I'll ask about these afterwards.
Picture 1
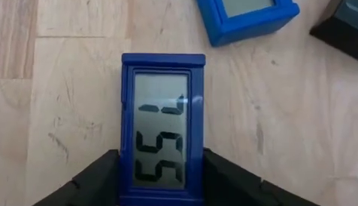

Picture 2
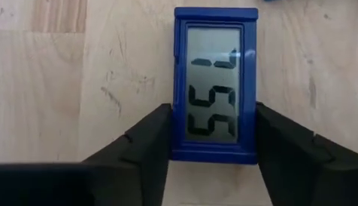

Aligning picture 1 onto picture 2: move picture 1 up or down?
up

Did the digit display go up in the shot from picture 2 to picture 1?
no

